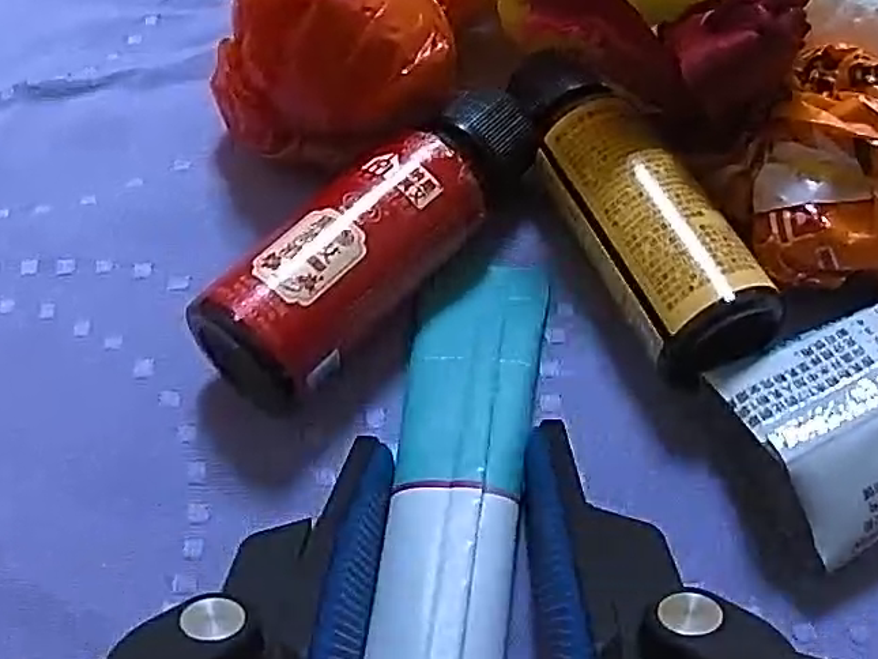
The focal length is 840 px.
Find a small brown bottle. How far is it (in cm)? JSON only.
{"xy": [682, 275], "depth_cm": 12.5}
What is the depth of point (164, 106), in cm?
18.5
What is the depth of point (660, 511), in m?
0.122
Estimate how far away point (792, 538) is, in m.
0.117
